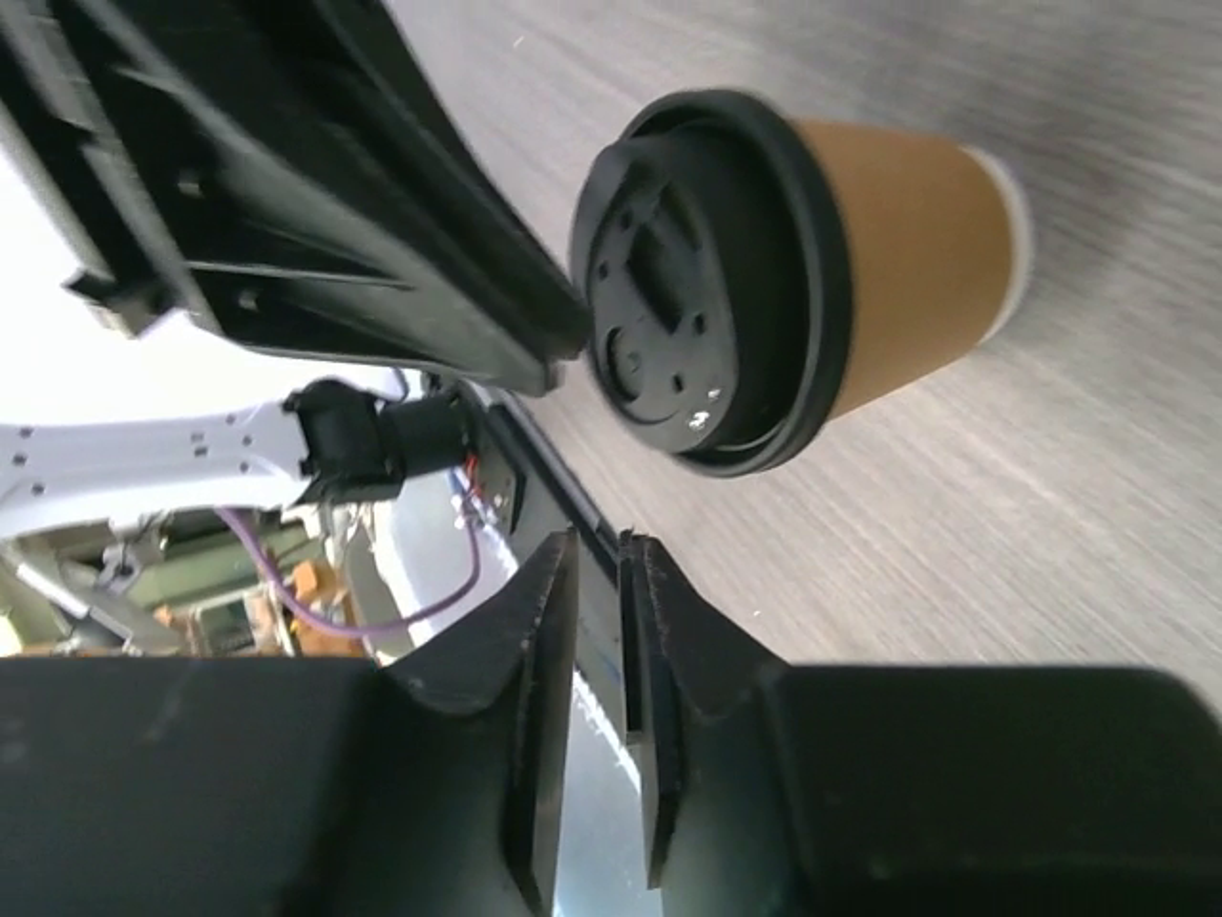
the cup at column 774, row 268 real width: 0.108 meters.
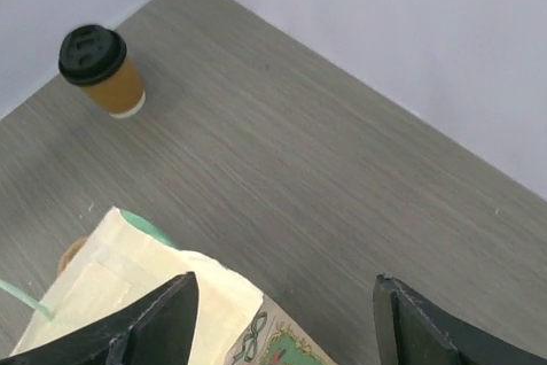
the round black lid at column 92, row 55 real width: 0.081 meters.
